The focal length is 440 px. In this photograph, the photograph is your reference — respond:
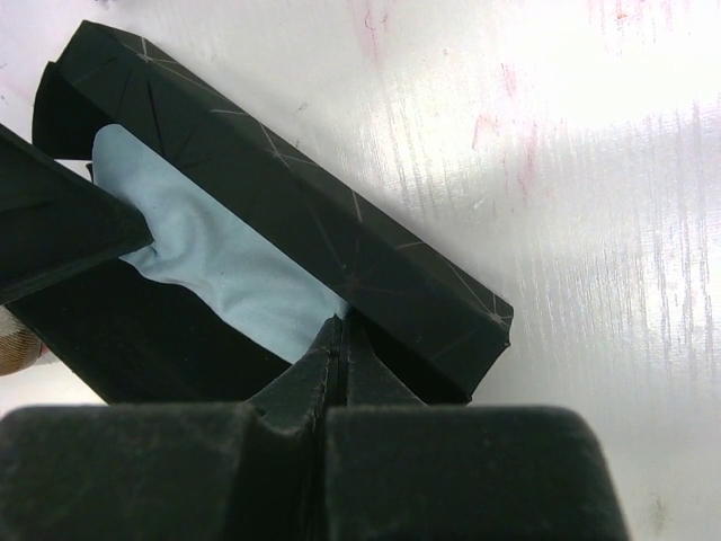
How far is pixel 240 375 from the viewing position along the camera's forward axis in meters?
0.165

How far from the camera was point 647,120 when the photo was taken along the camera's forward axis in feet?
0.366

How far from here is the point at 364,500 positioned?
3.0cm

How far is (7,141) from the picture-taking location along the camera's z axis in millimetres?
126

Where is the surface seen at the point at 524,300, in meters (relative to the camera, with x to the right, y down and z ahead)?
(0.048, 0.008, 0.132)

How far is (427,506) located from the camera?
0.030m

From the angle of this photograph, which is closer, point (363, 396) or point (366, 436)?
point (366, 436)

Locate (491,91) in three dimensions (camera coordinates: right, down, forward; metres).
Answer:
(0.036, -0.051, 0.123)

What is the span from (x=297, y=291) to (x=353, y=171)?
1.72 inches

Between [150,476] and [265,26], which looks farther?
[265,26]

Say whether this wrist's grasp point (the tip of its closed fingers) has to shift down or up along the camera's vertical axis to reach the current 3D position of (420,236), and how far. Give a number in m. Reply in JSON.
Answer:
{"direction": "up", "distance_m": 0.031}

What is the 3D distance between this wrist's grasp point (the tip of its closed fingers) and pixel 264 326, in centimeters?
2.9

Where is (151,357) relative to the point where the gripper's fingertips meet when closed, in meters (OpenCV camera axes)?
(-0.074, 0.012, 0.016)

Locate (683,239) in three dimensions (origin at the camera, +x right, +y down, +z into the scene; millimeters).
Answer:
(83, -9, 114)

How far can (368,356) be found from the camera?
11.0cm

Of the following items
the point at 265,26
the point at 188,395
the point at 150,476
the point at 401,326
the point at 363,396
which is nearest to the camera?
the point at 150,476

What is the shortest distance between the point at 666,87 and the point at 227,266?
0.457 feet

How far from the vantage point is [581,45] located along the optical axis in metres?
0.113

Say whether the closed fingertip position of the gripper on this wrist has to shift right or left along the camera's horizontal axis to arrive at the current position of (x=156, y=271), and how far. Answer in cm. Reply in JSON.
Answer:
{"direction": "left", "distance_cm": 7.1}

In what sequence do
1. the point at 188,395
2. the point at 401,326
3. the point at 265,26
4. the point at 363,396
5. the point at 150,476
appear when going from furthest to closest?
1. the point at 188,395
2. the point at 265,26
3. the point at 401,326
4. the point at 363,396
5. the point at 150,476

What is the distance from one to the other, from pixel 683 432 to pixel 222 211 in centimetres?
15.7

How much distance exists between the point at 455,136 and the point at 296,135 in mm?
53

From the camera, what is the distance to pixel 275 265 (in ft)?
0.494

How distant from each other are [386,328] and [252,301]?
5.7 cm

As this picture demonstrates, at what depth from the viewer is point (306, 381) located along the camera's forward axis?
93 millimetres

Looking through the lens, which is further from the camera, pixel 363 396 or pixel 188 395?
pixel 188 395

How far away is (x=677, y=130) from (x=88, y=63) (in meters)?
0.172
